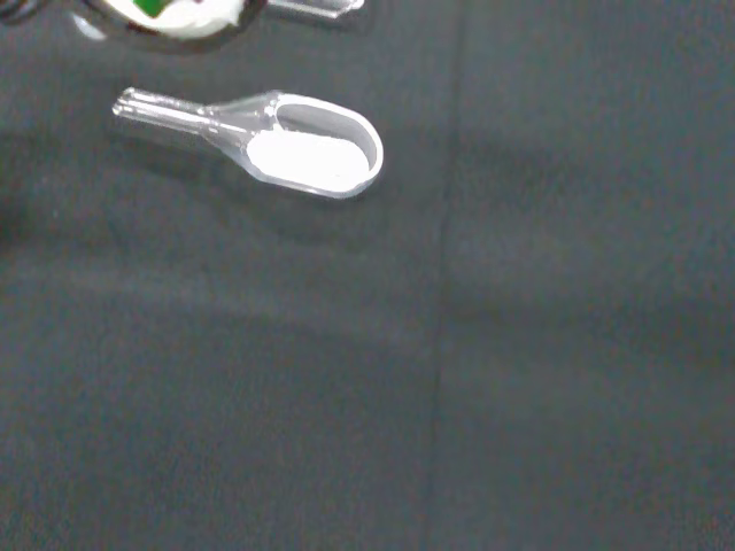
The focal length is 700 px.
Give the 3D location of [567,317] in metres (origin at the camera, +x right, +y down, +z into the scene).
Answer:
(0.076, 0.016, 0.273)

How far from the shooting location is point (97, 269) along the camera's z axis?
251mm

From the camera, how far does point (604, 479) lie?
24.7cm

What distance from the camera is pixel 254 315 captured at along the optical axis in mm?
253

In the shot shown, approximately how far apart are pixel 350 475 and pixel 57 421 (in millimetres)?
96

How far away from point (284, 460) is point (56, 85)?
0.174 metres

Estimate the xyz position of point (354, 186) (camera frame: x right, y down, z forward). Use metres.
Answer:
(-0.006, -0.035, 0.272)

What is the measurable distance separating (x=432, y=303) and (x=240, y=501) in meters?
0.098

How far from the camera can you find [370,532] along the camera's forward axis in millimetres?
227

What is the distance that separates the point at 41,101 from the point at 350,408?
0.558 feet

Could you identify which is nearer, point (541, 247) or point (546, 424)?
point (546, 424)

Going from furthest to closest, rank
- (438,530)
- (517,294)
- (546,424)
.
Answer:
1. (517,294)
2. (546,424)
3. (438,530)

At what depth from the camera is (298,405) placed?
241 mm

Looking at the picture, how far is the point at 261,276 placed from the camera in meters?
0.260

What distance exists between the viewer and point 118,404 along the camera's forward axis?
0.761 feet

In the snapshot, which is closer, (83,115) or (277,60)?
(83,115)

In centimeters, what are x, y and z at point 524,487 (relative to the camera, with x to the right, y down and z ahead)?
(5.2, 7.2, 24.2)

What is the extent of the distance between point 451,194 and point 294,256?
0.235 feet

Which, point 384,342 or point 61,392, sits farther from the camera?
point 384,342

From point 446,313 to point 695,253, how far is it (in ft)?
0.375

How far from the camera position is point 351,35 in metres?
0.318

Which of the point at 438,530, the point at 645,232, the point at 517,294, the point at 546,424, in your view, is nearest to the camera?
the point at 438,530

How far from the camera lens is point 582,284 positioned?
28.1 centimetres
